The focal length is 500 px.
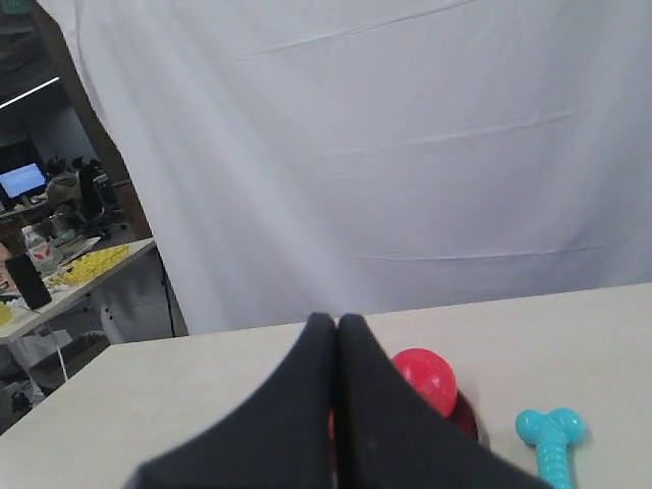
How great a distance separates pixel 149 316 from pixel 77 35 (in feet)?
5.396

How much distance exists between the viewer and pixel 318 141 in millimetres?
1113

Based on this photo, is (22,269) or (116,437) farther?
(22,269)

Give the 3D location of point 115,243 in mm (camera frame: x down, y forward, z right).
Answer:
(95, 2417, -1002)

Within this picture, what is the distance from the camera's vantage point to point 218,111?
116.0cm

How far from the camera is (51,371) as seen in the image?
2063 mm

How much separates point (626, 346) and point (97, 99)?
1241 mm

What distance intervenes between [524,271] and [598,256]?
0.145 m

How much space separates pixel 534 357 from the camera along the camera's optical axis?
59.3cm

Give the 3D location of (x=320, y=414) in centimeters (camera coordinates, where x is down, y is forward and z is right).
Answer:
(2.8, 7.4, -0.1)

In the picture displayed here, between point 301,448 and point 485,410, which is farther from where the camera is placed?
point 485,410

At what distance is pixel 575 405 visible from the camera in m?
0.506

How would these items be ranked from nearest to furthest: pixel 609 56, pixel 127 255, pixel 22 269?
1. pixel 609 56
2. pixel 22 269
3. pixel 127 255

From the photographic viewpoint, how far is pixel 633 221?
97.7 cm

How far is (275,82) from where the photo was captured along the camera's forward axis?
1.091 meters

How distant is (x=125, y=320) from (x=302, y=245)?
157.2 cm

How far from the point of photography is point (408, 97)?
1025mm
